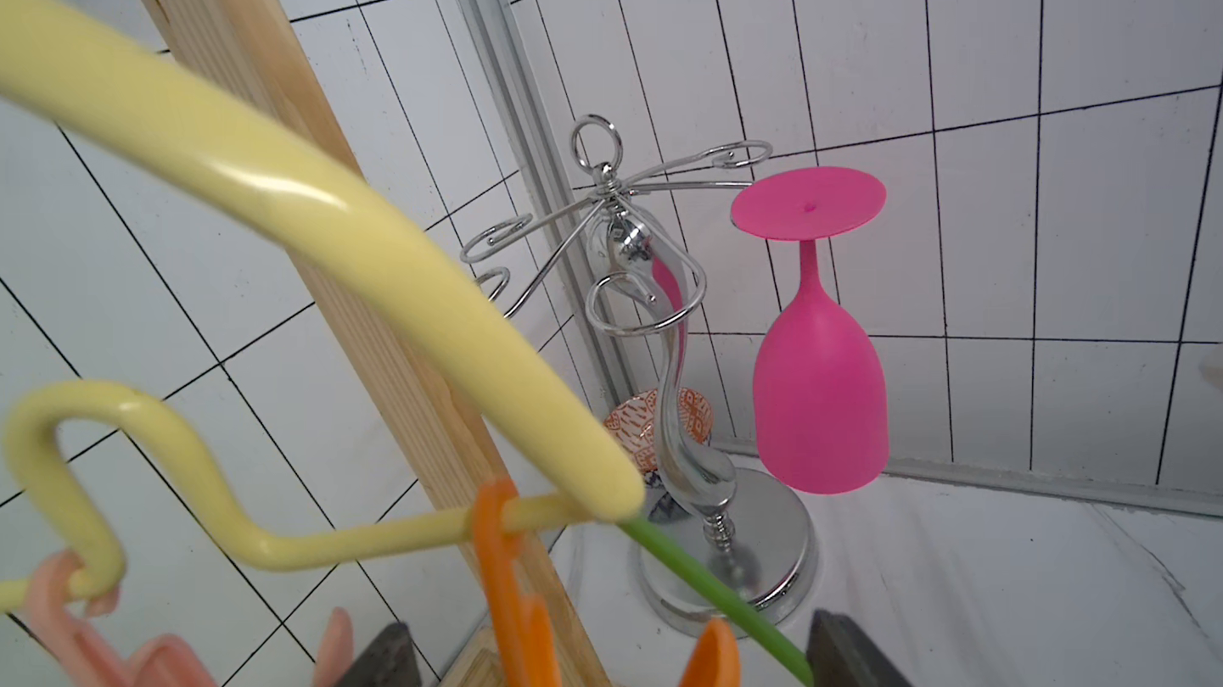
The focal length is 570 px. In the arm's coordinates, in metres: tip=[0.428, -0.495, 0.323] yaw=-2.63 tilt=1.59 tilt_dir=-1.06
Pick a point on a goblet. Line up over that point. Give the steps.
Goblet: pixel (818, 388)
Where the gripper would land: (602, 640)
Gap right in the picture ≈ 0.088 m
Gap up in the picture ≈ 0.208 m
Picture right, in the arm's axes = (cos(yaw), sin(yaw)) = (cos(-2.63), sin(-2.63)) = (-0.872, -0.490)
Picture up, in the arm's axes = (-sin(yaw), cos(yaw)) = (0.490, -0.872)
Move = gap right · picture right + gap up · picture up = 0.088 · (-0.872, -0.490) + 0.208 · (0.490, -0.872) = (0.025, -0.224) m
New position = tip + move = (0.428, -0.495) + (0.025, -0.224) = (0.453, -0.719) m
Distance to move = √(0.025² + (-0.224)²) = 0.225 m
Lined up already (within 0.02 m)? 0.225 ≥ 0.02, so no
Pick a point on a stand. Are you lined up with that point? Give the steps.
Stand: pixel (695, 477)
Where the gripper would land: (602, 640)
Gap right in the picture ≈ 0.005 m
Gap up in the picture ≈ 0.260 m
Picture right, in the arm's axes = (cos(yaw), sin(yaw)) = (cos(-2.63), sin(-2.63)) = (-0.872, -0.490)
Picture up, in the arm's axes = (-sin(yaw), cos(yaw)) = (0.490, -0.872)
Move = gap right · picture right + gap up · picture up = 0.005 · (-0.872, -0.490) + 0.260 · (0.490, -0.872) = (0.123, -0.229) m
New position = tip + move = (0.428, -0.495) + (0.123, -0.229) = (0.551, -0.724) m
Distance to move = √(0.123² + (-0.229)²) = 0.260 m
Lined up (within 0.02 m)? 0.260 ≥ 0.02, so no
